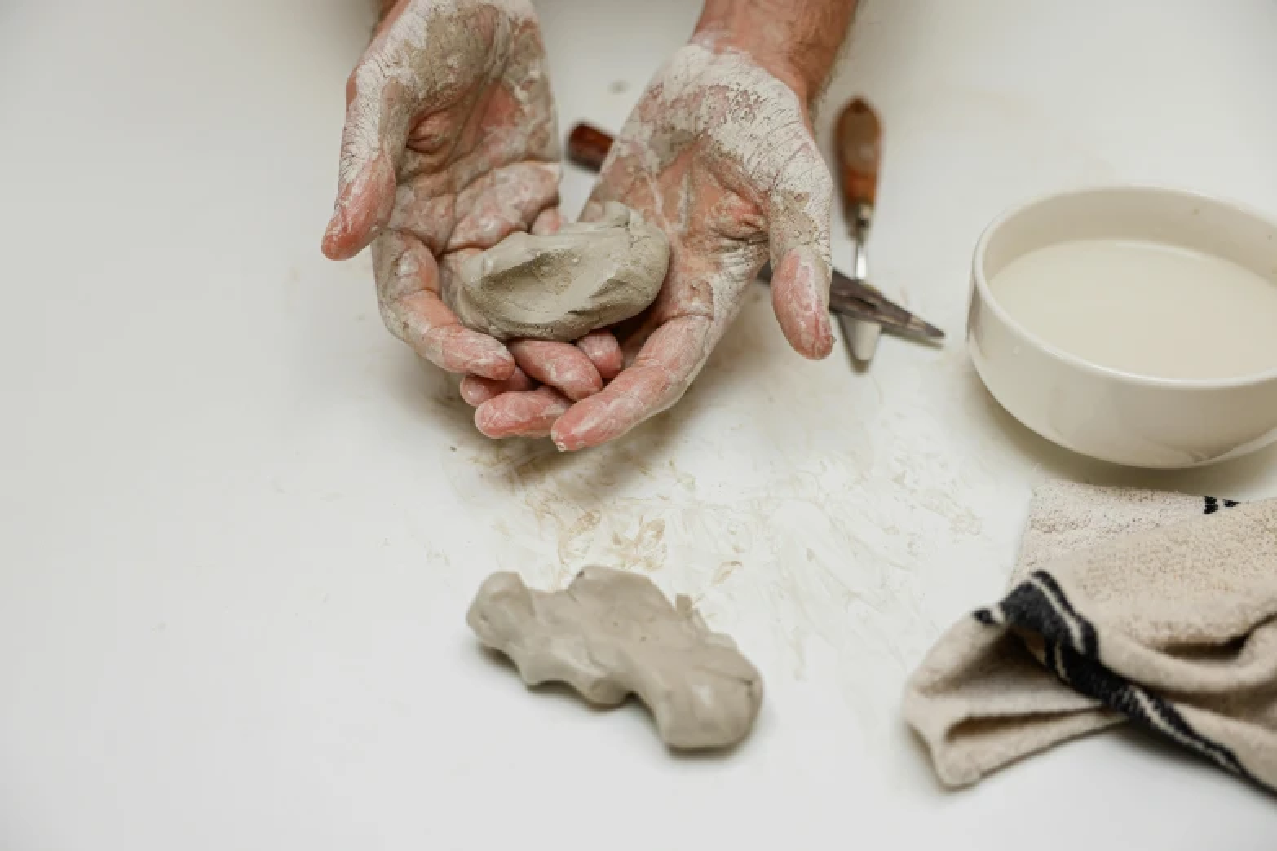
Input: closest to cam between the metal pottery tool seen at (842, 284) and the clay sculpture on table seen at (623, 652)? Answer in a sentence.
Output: The clay sculpture on table sits closer.
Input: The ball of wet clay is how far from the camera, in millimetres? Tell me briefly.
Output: Around 650 millimeters.
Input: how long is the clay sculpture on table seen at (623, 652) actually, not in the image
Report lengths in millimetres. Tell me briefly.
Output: Probably 107 millimeters.
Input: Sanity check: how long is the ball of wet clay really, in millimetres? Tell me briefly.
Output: Approximately 90 millimeters.
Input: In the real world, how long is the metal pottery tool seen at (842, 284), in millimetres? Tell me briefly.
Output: Around 191 millimeters, longest side.
